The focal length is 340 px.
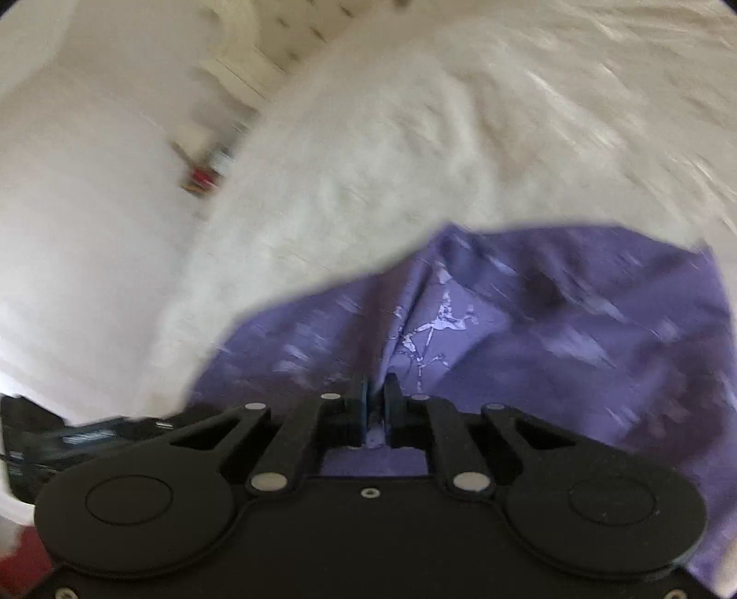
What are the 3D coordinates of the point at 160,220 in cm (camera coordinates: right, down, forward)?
(-106.0, -44.5, 141.6)

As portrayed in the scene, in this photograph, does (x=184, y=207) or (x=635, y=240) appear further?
(x=184, y=207)

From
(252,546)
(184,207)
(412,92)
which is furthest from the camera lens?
(184,207)

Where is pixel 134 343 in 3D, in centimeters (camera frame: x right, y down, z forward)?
(-102.7, 14.4, 120.2)

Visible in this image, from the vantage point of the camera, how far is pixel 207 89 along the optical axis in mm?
1330

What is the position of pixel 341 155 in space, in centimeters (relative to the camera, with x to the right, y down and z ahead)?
(-5.3, -25.1, 51.4)

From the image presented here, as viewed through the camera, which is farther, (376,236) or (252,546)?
(376,236)

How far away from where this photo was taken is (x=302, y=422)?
0.265 feet

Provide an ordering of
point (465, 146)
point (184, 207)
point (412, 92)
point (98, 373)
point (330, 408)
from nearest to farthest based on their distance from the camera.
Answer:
1. point (330, 408)
2. point (465, 146)
3. point (412, 92)
4. point (98, 373)
5. point (184, 207)

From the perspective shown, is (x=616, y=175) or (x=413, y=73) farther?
(x=413, y=73)

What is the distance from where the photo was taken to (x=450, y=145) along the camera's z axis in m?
0.349

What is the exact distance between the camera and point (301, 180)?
1.861 feet

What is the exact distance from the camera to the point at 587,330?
0.154m

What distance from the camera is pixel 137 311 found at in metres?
1.246

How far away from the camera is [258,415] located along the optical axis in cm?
8.2

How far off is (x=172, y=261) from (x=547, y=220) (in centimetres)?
165.1

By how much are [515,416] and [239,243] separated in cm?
63.0

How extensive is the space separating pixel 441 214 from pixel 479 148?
8.9cm

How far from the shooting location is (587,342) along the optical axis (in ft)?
0.498

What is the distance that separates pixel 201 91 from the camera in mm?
1334

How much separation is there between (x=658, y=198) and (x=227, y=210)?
2.821 ft

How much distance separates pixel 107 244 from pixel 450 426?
166.6 centimetres

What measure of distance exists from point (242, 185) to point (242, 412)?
33.84 inches
